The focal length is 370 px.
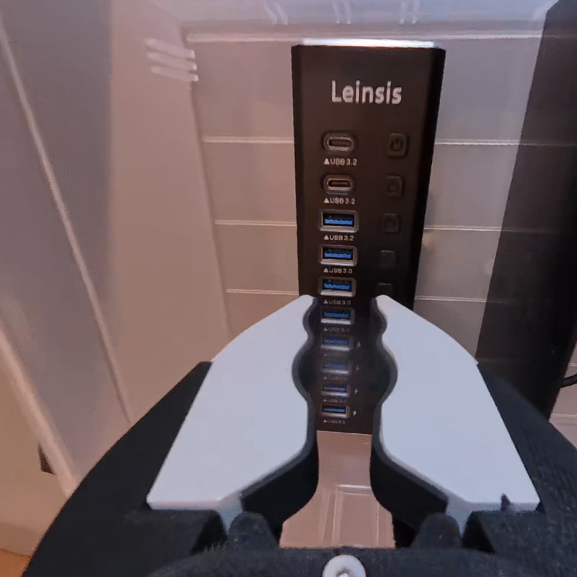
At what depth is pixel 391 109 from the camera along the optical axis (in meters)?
0.118

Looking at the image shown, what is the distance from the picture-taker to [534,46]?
0.430 feet

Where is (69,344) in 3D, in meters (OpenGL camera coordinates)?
(-0.077, -0.022, -0.147)

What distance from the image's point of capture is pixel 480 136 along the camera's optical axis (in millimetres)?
144

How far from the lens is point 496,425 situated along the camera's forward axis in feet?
0.225

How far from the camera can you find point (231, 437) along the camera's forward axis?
2.93 inches

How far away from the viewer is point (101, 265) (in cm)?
16.2

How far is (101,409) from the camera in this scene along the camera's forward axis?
0.169 meters

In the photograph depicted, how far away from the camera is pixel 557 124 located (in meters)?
0.108

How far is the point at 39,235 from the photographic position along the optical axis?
0.435 feet

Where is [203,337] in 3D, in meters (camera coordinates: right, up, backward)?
(-0.044, -0.029, -0.212)

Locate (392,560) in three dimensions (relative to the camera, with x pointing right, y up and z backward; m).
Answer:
(0.015, -0.038, -0.046)

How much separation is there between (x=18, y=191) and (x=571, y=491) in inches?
6.27
